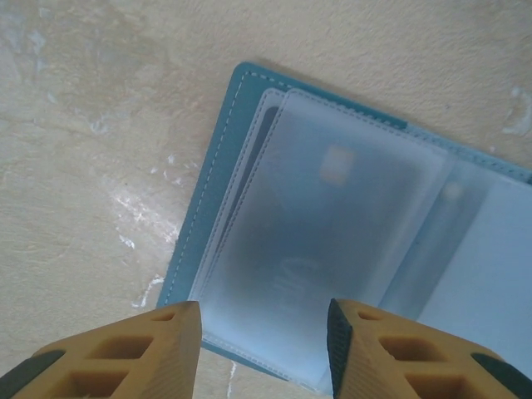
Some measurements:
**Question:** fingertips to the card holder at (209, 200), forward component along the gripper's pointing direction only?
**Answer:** approx. 35 millimetres

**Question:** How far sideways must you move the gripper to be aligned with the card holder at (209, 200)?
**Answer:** 21 millimetres to the left

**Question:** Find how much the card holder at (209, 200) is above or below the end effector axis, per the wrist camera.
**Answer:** 19 millimetres up

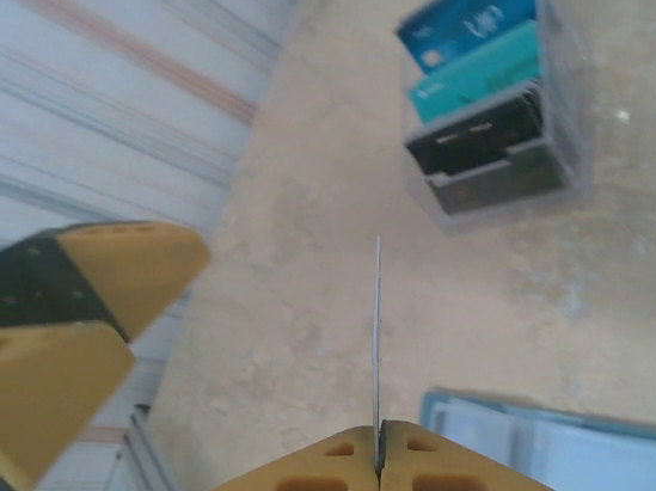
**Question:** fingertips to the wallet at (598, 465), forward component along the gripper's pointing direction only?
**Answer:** approx. 85 millimetres

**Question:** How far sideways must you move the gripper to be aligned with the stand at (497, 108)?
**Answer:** 61 millimetres to the right

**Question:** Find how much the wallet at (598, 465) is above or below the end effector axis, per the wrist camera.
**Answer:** 100 millimetres down

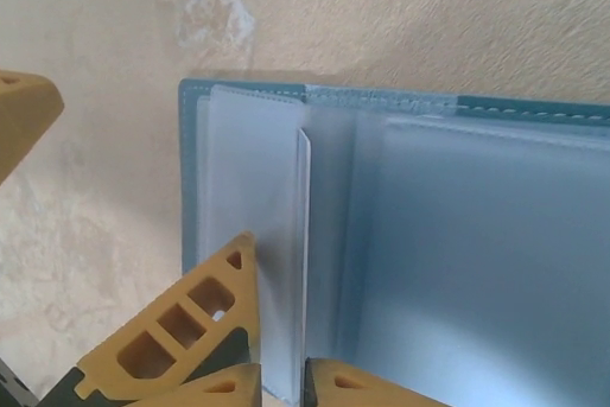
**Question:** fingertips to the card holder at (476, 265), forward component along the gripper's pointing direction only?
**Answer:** approx. 18 millimetres

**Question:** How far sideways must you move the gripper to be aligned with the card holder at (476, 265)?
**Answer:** 42 millimetres to the right

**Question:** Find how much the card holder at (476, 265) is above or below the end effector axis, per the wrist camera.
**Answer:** 16 millimetres up

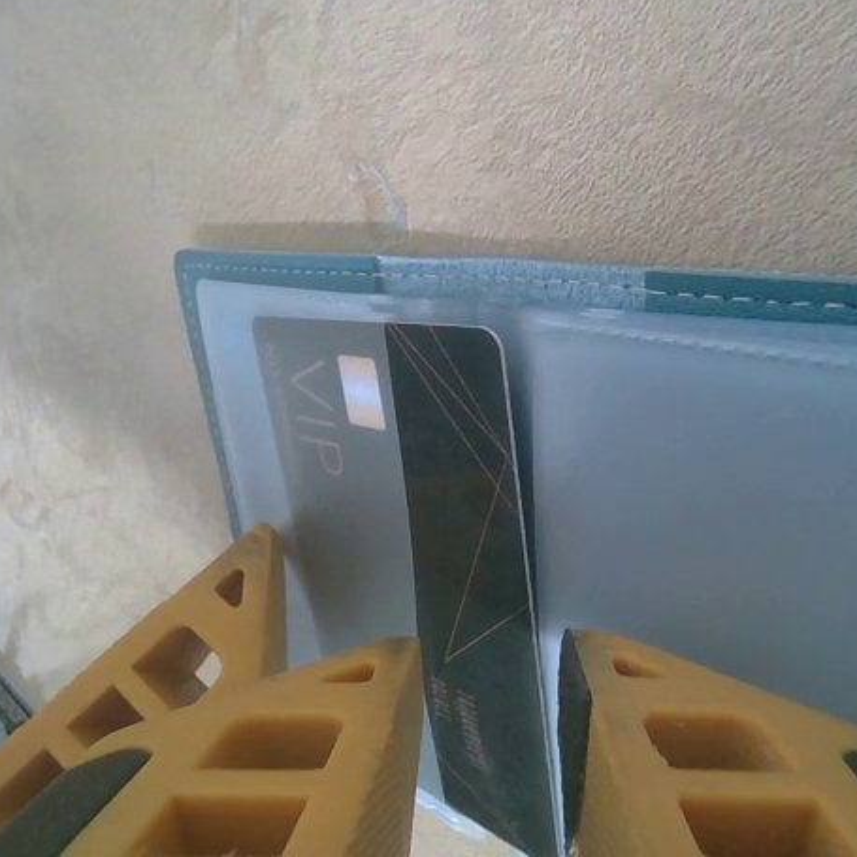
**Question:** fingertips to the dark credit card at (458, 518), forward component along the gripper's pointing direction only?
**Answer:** approx. 17 millimetres

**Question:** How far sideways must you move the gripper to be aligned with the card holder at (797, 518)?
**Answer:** 32 millimetres to the right

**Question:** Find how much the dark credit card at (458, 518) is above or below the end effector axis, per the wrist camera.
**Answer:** 10 millimetres up

